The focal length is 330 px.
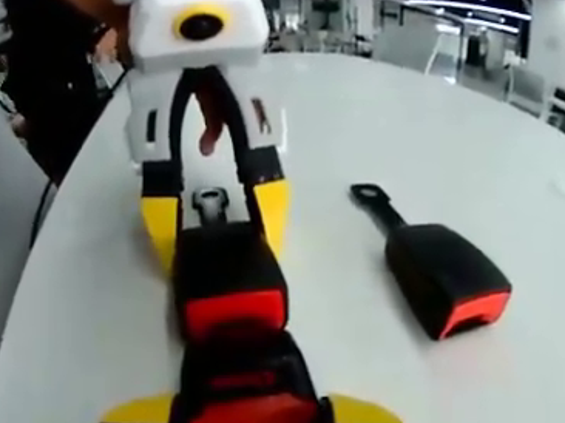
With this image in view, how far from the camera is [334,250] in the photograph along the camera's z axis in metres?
0.206

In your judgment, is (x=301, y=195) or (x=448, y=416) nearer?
(x=448, y=416)

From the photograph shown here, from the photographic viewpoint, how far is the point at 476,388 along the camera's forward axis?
0.121 metres

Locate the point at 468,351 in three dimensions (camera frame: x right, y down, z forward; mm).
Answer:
(100, 68, 140)

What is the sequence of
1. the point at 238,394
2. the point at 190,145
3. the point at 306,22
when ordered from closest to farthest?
the point at 238,394 < the point at 190,145 < the point at 306,22

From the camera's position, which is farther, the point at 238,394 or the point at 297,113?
the point at 297,113

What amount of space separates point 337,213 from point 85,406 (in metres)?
0.206

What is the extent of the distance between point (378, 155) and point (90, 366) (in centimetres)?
33.3

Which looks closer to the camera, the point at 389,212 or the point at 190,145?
the point at 389,212

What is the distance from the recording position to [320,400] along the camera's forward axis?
0.337 feet

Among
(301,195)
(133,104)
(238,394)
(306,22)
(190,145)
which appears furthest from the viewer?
(306,22)

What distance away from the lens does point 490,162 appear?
0.372 meters

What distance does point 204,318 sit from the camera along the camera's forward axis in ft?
0.413

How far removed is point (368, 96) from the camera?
2.076 ft

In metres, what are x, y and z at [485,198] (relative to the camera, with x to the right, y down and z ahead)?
(0.206, -0.020, 0.285)

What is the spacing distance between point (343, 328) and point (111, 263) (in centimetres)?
15.0

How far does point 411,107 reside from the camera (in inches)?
22.99

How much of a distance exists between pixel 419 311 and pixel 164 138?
168 mm

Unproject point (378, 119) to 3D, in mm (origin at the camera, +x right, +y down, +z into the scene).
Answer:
(152, -145, 483)

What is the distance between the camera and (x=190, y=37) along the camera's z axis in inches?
5.74

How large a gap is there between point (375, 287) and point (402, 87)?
761 mm

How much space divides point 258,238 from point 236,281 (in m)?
0.041

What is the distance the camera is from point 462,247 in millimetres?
166
